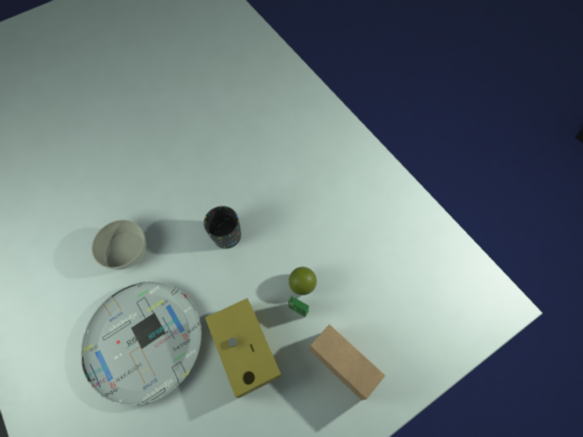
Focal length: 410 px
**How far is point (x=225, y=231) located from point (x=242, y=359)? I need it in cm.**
28.1 cm.

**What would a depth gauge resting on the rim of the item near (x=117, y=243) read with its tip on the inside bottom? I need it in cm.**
3.9 cm.

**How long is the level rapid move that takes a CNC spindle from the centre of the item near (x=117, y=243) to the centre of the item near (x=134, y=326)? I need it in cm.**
20.2 cm.

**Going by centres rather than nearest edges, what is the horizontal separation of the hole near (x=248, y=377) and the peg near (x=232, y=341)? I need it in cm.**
6.7 cm.

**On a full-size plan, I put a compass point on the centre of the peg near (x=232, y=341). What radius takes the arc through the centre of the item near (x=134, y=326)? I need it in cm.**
18.4 cm.

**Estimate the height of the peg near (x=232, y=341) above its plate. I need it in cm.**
0.9 cm.

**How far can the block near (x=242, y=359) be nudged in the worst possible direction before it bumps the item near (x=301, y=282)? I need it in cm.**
8.4 cm.

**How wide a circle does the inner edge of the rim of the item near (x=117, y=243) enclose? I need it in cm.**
10.5 cm.

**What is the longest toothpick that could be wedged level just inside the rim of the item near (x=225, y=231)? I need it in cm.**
6.7 cm.

